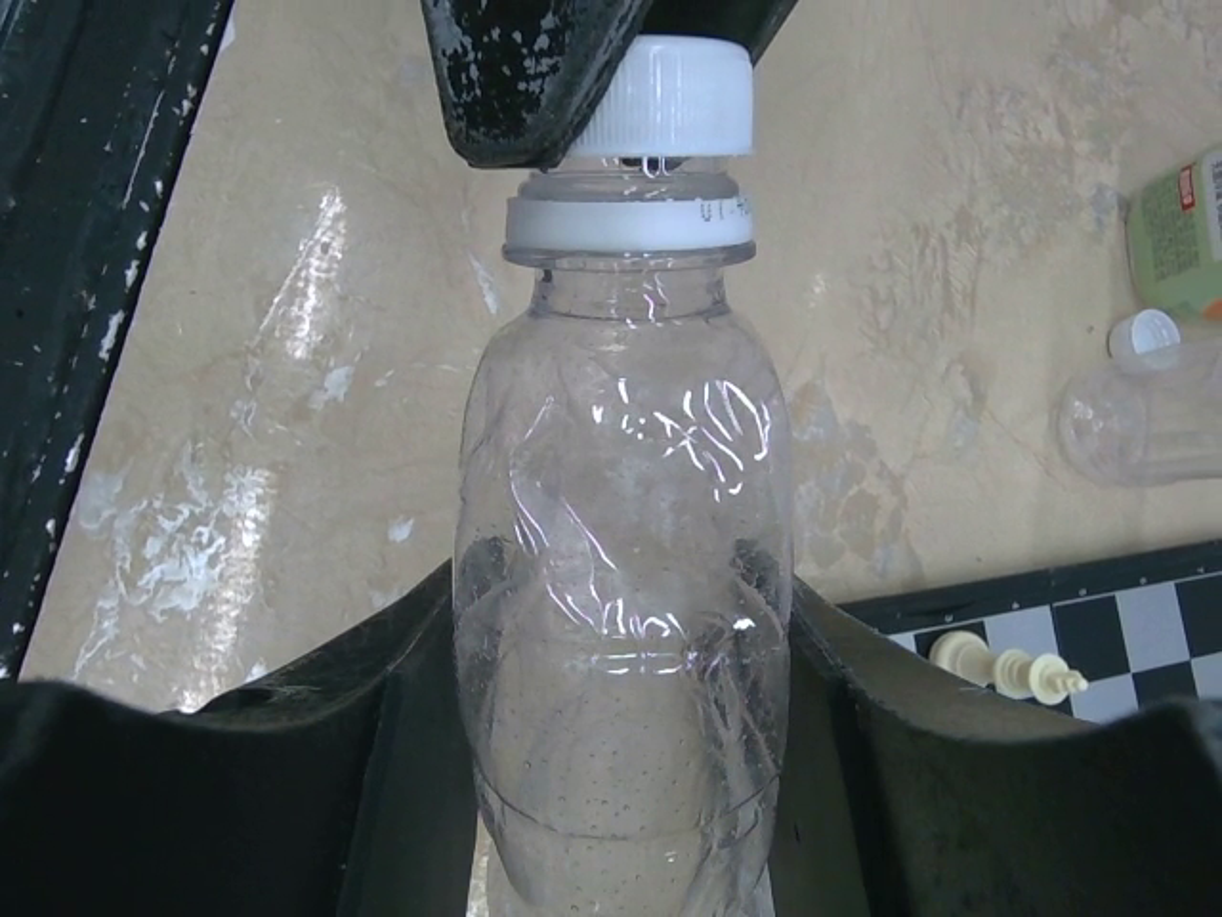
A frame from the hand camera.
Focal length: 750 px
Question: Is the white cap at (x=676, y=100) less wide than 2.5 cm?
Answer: Yep.

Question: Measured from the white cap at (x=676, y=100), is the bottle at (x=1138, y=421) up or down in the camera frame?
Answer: down

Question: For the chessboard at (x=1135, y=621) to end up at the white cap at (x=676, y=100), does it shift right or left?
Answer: left

